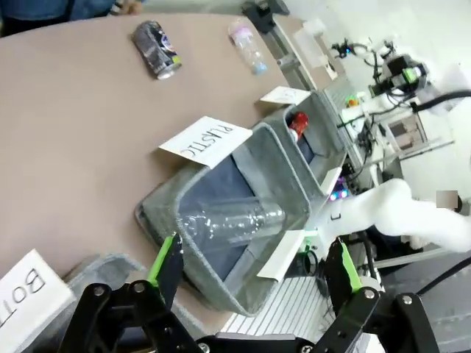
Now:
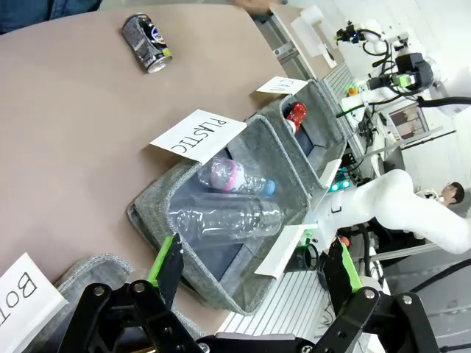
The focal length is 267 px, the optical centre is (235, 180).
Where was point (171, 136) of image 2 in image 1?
[180, 141]
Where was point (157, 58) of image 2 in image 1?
[166, 65]
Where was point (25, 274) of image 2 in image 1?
[33, 270]
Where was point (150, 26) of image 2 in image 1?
[160, 34]
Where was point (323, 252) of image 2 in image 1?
[322, 259]
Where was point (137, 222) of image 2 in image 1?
[145, 223]
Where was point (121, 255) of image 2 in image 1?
[129, 253]
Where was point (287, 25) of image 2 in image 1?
[289, 36]
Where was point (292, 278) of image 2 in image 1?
[292, 283]
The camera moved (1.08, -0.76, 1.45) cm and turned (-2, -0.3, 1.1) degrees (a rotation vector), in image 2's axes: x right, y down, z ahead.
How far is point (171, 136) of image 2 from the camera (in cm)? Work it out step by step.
Match in image 1: (180, 141)
Lens distortion: small
With the camera's turn undone = (180, 141) rotated by (2, 0.3, -1.1) degrees = (180, 133)
Shift in x = 180 − 171 = 9 px, too small to triangulate
Estimated depth ≈ 39.0 cm
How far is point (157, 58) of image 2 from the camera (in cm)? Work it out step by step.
Match in image 1: (166, 65)
Lens distortion: too large to triangulate
Estimated depth ≈ 41.1 cm
